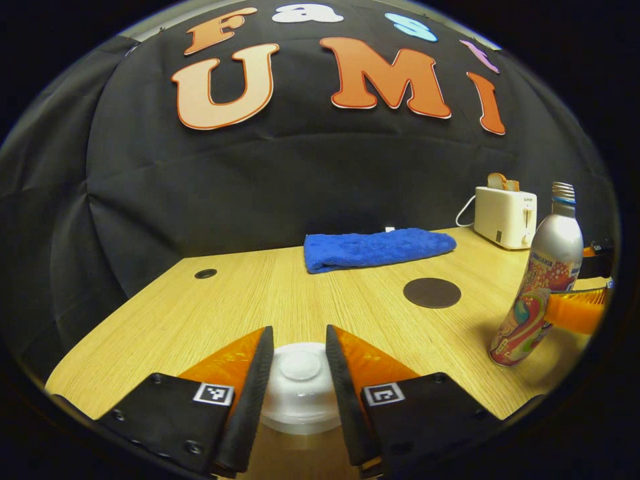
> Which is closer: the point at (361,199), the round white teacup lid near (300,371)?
round white teacup lid near (300,371)
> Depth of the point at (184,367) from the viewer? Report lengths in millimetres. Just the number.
163
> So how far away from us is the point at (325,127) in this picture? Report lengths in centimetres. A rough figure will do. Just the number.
45
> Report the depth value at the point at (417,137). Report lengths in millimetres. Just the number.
467
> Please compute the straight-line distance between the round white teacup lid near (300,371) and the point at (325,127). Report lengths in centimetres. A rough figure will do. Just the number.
53
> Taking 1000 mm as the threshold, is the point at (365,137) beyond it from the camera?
nope
